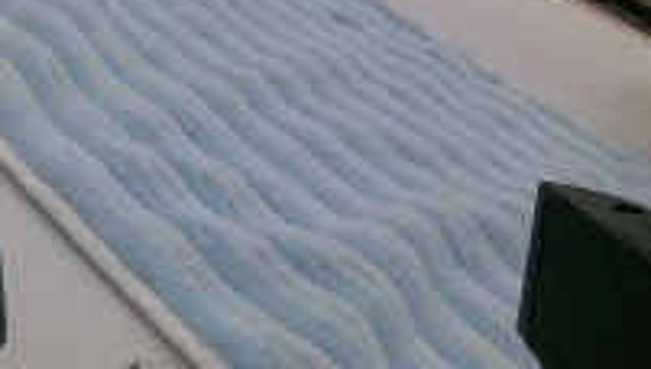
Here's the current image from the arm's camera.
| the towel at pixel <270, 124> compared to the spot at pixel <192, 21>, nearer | The towel at pixel <270, 124>. |
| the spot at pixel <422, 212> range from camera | 10 inches. |
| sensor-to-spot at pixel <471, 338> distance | 9 inches. |
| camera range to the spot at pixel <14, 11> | 10 inches. |
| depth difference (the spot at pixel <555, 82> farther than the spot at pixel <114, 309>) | 10 inches. |
